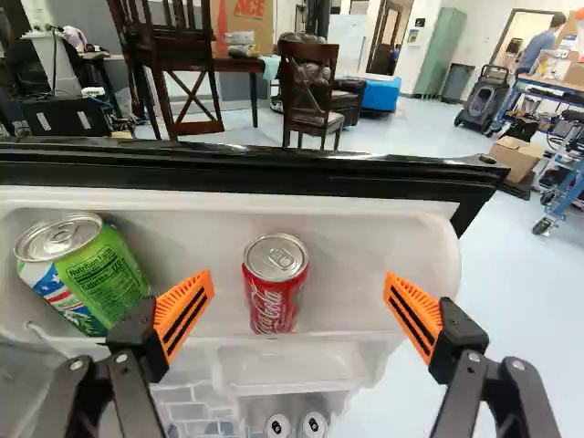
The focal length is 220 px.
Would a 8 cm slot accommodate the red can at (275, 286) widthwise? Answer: Yes
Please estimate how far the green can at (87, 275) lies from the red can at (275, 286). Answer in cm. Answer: 13.4 cm
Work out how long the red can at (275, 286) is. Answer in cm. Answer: 9.6 cm
